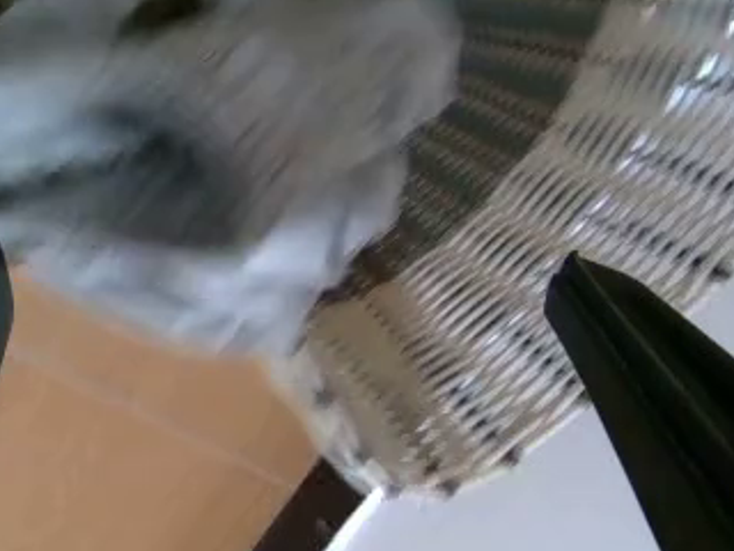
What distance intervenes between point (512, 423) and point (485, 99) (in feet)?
0.728

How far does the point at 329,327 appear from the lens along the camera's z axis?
18.16 inches

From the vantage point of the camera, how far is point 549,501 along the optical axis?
0.774 meters

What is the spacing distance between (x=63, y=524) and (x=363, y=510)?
0.345 m

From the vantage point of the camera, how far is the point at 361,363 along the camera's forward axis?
43.7cm

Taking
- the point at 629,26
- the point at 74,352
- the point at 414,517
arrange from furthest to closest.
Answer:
the point at 414,517, the point at 74,352, the point at 629,26

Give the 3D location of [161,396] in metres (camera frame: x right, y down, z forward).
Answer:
(-0.209, 0.123, 0.738)

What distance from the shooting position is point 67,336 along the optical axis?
25.32 inches

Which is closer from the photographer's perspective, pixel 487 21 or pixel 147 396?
pixel 487 21

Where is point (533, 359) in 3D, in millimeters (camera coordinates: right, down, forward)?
(85, 45, 412)

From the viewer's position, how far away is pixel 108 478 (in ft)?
2.528

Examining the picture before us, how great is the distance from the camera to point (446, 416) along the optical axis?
405 millimetres

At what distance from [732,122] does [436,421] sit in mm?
206

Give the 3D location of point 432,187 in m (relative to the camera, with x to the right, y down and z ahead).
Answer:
(0.041, -0.057, 0.515)

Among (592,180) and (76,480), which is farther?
(76,480)

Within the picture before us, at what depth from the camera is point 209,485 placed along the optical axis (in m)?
0.848

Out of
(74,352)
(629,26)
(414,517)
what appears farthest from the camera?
(414,517)

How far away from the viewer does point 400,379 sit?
42.9cm

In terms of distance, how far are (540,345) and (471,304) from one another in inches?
2.10

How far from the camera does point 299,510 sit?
3.040ft

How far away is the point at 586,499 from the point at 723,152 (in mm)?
449

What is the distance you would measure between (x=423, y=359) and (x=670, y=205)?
149mm
